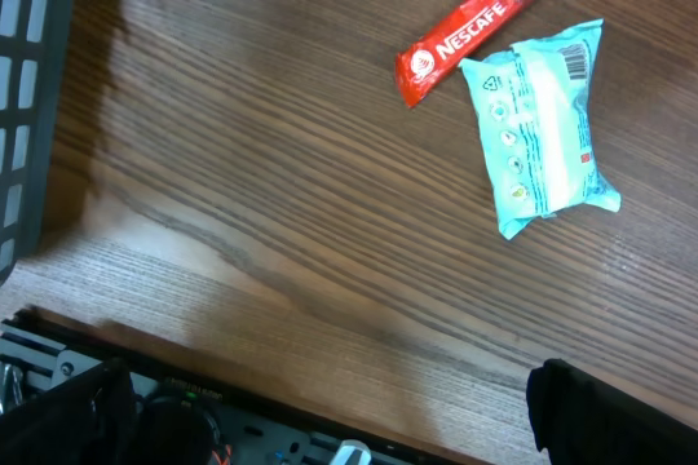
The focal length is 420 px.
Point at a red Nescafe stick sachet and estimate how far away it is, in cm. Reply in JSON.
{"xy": [432, 57], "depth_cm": 26.8}
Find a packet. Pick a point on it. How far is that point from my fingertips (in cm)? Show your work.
Where the fingertips would meet: at (333, 381), depth ~ 9.5 cm
Packet: at (530, 79), depth ~ 24.5 cm
Forward = object depth - fingertip depth = 24.5 - 9.5 = 15.0 cm
Right of the fingertips ~ 11.4 cm
Down from the fingertips ~ -12.4 cm
Total distance = sqrt(forward**2 + right**2 + down**2) = sqrt(15.0**2 + 11.4**2 + (-12.4)**2) = 22.6 cm
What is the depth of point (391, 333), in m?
0.33
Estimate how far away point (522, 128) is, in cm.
25.7
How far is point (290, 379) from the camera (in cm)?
34.5
